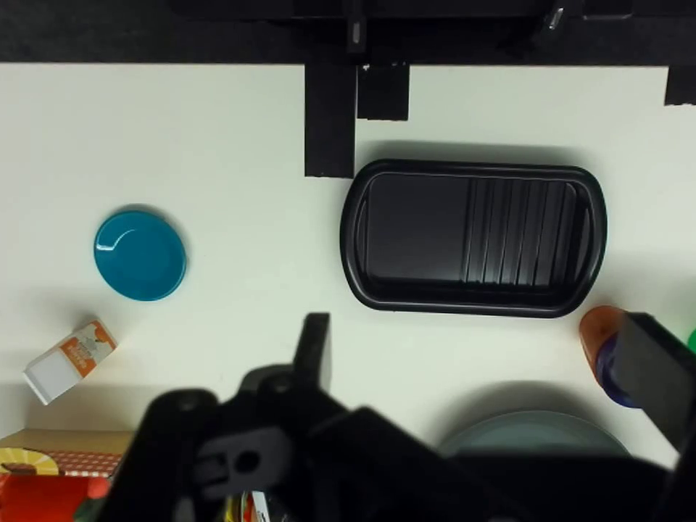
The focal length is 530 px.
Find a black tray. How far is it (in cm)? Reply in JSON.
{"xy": [417, 231], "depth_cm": 54.5}
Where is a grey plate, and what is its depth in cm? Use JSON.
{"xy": [533, 431], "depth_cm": 60.3}
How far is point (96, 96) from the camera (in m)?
0.53
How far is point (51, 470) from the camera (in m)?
0.54
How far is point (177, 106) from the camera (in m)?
0.53
